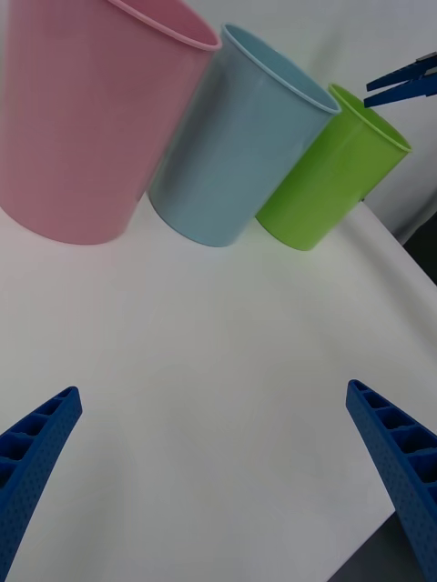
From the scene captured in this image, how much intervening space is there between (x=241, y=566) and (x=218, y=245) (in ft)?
1.104

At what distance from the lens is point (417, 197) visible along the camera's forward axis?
130.3 cm

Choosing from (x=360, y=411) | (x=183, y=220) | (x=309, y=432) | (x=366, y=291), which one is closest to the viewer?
(x=360, y=411)

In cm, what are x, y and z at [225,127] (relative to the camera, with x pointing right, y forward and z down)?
(0.9, 37.6, -17.4)

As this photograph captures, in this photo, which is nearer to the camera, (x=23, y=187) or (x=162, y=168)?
(x=23, y=187)

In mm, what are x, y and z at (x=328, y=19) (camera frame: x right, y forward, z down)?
(178, 568, -439)

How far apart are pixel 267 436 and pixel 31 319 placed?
0.217 meters

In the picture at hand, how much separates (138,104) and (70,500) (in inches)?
10.89

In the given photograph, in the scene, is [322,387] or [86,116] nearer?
[86,116]

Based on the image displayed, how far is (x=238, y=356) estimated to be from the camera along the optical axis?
35.7cm

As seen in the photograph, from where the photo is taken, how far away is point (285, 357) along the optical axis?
389mm

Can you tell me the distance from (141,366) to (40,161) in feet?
0.616

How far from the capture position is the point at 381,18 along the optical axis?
623 mm

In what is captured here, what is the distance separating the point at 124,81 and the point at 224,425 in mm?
277

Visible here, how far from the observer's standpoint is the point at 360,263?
26.69 inches

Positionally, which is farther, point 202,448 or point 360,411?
point 202,448

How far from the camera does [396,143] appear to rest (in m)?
0.511

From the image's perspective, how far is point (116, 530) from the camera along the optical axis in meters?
0.213

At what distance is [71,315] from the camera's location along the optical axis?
0.959ft

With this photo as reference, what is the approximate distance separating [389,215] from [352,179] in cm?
87.2

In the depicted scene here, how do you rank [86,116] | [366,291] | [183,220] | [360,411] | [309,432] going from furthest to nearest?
[366,291] → [183,220] → [309,432] → [86,116] → [360,411]

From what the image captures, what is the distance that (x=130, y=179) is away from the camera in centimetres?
32.1

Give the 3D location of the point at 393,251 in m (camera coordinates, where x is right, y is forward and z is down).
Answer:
(0.410, 0.827, -0.096)
